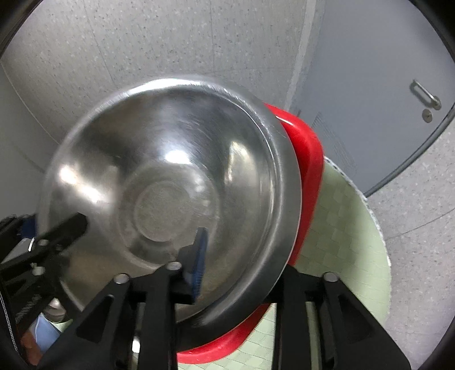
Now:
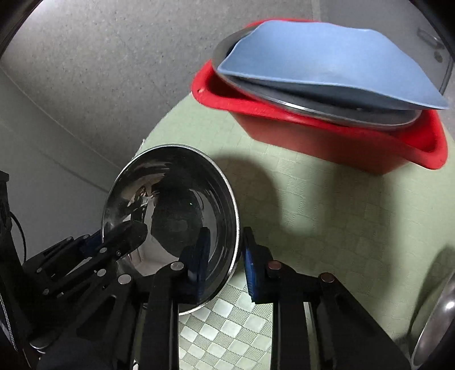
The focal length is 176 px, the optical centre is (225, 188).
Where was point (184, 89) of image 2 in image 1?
hidden
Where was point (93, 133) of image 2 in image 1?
[59, 125]
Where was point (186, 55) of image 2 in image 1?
[154, 64]
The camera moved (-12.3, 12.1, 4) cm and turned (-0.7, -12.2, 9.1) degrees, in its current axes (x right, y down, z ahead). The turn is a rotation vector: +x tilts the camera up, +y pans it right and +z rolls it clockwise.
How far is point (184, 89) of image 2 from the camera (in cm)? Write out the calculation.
Same point in image 1: hidden, so can't triangulate
Estimated depth: about 104.8 cm
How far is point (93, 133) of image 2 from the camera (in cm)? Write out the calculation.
Same point in image 1: (59, 125)
Lens distortion: too large to triangulate
Estimated depth: about 103.5 cm
